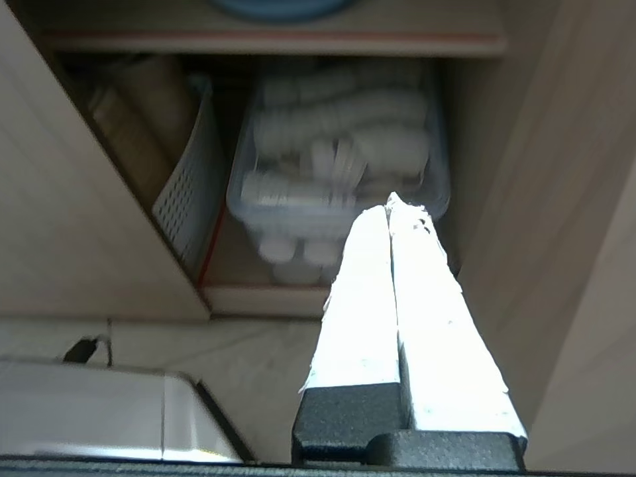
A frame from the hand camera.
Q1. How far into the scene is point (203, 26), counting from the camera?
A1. It's about 45.7 cm away.

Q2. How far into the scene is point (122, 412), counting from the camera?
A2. It's about 48.0 cm away.

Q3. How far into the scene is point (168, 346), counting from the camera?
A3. It's about 79.0 cm away.

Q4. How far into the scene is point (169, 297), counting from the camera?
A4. It's about 69.6 cm away.

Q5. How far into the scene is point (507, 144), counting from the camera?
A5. It's about 40.1 cm away.

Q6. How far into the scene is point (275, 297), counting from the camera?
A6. It's about 72.2 cm away.

